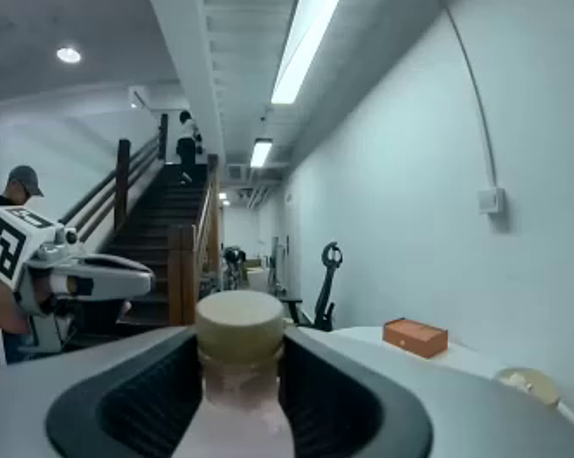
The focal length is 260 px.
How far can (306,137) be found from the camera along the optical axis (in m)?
3.304

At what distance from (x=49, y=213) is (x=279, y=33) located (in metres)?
2.616

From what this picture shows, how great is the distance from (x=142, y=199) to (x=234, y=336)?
179.62 inches

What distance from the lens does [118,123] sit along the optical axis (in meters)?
3.334

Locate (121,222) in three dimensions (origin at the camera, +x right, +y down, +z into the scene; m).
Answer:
(-2.331, -0.068, 3.246)

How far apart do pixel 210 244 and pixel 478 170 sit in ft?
10.508

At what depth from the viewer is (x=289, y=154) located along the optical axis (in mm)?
4258

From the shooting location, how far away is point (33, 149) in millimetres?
1706

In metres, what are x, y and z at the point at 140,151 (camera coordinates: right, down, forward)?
(-2.551, -1.361, 3.998)

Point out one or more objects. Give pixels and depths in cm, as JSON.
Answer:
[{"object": "orange box", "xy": [417, 337], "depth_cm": 101.9}]

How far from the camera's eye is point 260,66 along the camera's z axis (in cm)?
195.4

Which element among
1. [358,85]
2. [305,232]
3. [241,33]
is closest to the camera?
[241,33]

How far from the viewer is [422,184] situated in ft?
4.228

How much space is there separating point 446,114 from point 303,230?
2669 mm

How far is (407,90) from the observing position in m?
1.311

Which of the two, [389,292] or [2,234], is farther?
[389,292]

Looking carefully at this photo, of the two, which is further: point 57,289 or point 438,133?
point 438,133

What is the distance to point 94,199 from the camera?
2.600m
